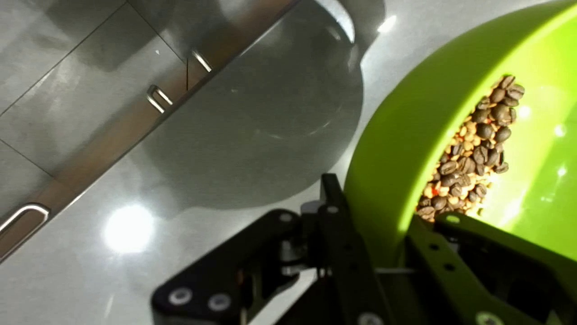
Query: Give me the range from the camera to the bowl located at (401, 122). No need to be exact.
Result: 0.12m
Query: what is distance of the point at (89, 120) to the camera
No need to be exact.
Result: 1.11m
Query: How far back from the lens is the point at (23, 55)? No need to be exact.
Result: 1.00m
Query: What's the depth of the point at (274, 30) in this frame? No need to be exact.
Result: 0.29m
Query: Along the optical axis, what's the offset from the point at (447, 125) to the point at (258, 92)? No need to be exact.
Result: 0.21m
